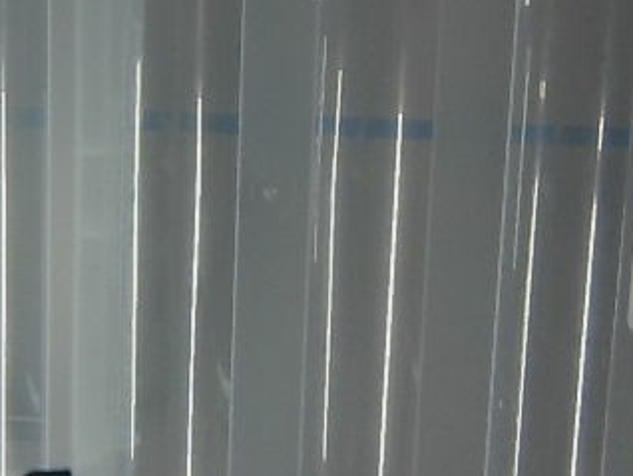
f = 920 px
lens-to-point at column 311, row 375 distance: 502 mm
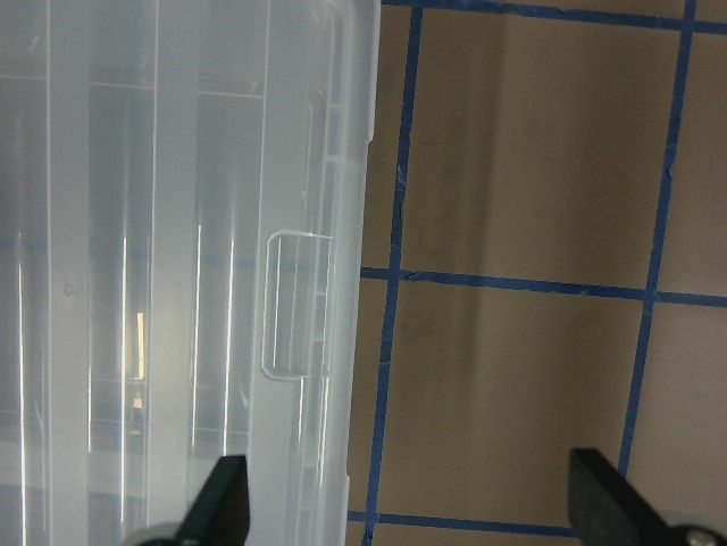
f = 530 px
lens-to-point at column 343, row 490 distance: 351 mm
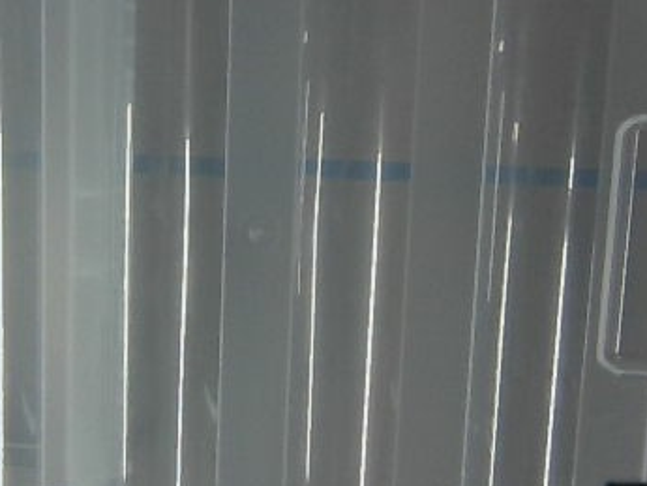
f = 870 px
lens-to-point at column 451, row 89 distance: 465 mm
